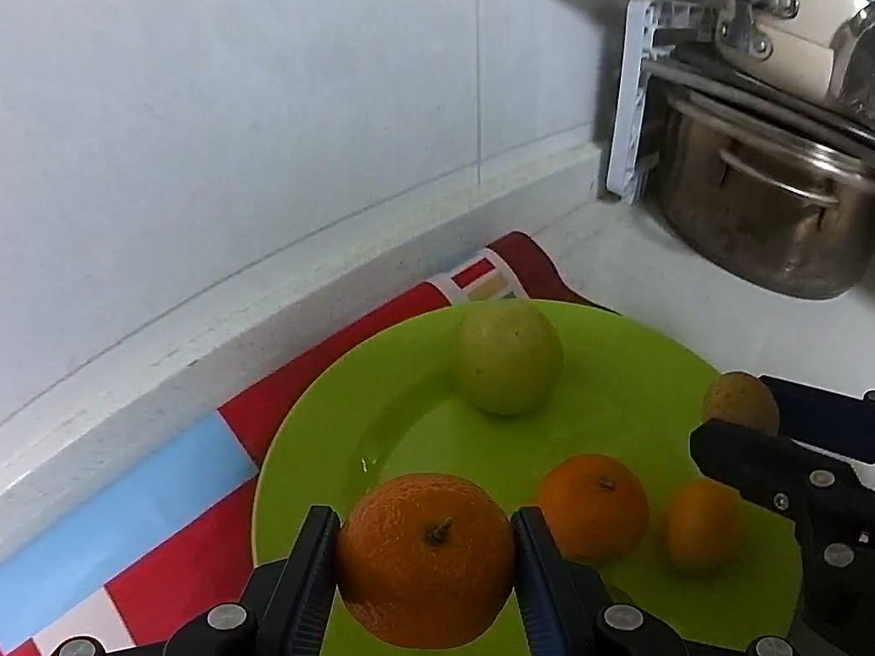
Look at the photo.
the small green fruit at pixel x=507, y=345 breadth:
48 mm
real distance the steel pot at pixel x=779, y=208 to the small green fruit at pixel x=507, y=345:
216 mm
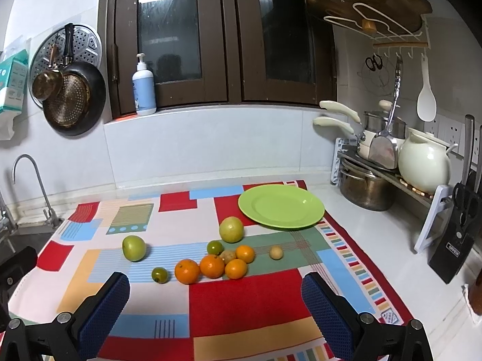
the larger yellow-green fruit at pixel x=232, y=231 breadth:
47 mm
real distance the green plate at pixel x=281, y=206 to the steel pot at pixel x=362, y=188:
250 mm
